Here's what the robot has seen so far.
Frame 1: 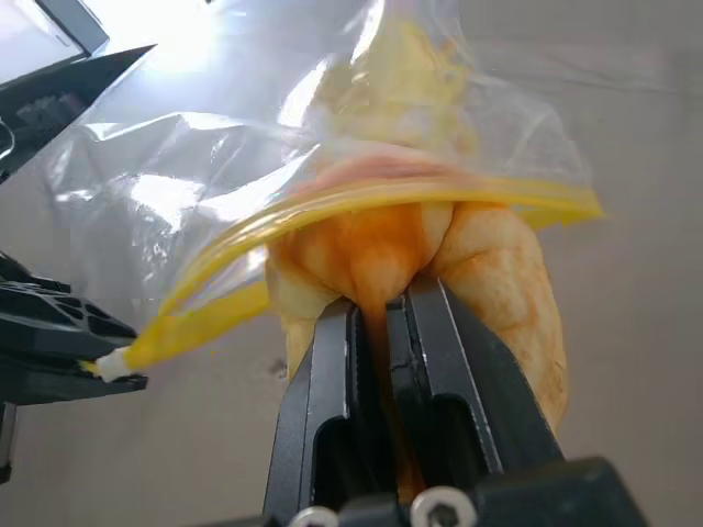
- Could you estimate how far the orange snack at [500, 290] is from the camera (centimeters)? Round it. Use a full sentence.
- The camera is separated from the orange snack at [500, 290] by 10 centimeters.
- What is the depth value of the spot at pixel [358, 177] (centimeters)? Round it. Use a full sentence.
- The spot at pixel [358, 177] lies at roughly 10 centimeters from the camera.
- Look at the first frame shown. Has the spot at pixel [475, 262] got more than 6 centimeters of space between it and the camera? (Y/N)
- Y
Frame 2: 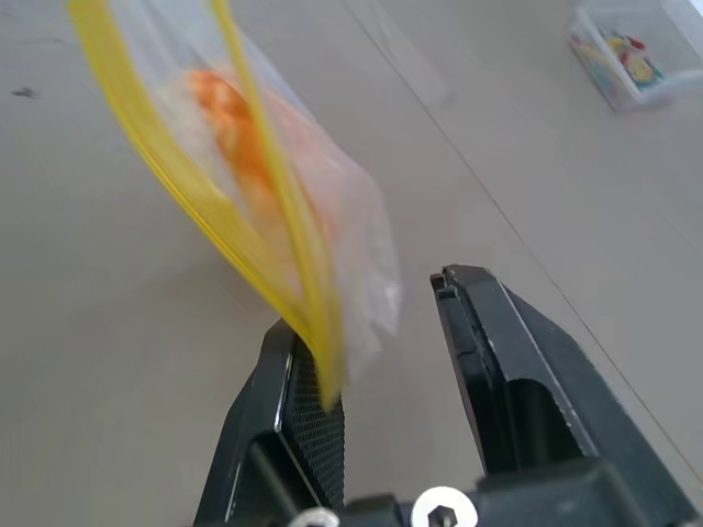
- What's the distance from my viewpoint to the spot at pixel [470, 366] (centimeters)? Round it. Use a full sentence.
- The spot at pixel [470, 366] lies at roughly 7 centimeters from the camera.
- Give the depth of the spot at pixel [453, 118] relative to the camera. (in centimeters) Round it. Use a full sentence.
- The image puts the spot at pixel [453, 118] at a depth of 32 centimeters.
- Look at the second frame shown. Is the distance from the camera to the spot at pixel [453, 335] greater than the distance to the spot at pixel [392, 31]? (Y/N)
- N
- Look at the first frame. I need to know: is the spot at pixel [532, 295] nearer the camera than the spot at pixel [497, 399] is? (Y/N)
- N
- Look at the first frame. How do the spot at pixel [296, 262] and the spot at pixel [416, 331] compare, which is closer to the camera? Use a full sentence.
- In the depth comparison of the spot at pixel [296, 262] and the spot at pixel [416, 331], the closer one is the spot at pixel [416, 331].
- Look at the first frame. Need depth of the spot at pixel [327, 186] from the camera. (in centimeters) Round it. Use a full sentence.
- The depth of the spot at pixel [327, 186] is 10 centimeters.
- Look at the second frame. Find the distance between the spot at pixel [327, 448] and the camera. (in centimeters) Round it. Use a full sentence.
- The distance from the camera to the spot at pixel [327, 448] comes out to 8 centimeters.
